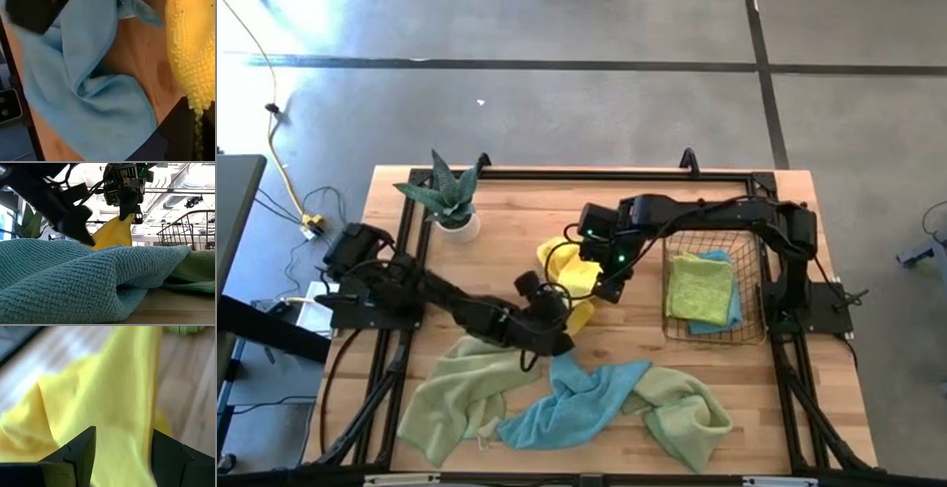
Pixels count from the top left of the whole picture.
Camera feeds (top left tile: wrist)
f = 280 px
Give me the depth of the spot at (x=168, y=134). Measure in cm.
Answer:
7.2 cm
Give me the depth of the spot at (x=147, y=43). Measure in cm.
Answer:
26.5 cm
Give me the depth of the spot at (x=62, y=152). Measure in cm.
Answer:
40.7 cm
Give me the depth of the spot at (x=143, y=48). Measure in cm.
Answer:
27.0 cm
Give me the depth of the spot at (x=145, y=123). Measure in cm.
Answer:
27.5 cm
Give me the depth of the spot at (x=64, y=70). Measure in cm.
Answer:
30.3 cm
